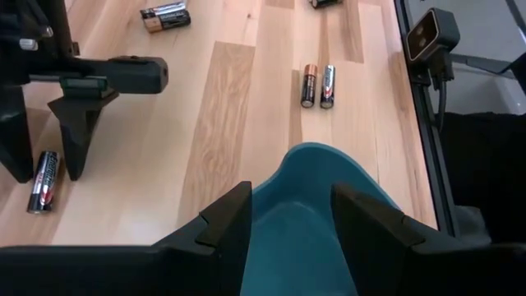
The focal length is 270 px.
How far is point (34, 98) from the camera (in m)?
0.245
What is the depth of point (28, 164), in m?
0.214
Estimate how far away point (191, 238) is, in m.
0.062
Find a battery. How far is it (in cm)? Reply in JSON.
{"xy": [43, 193], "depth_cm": 21.0}
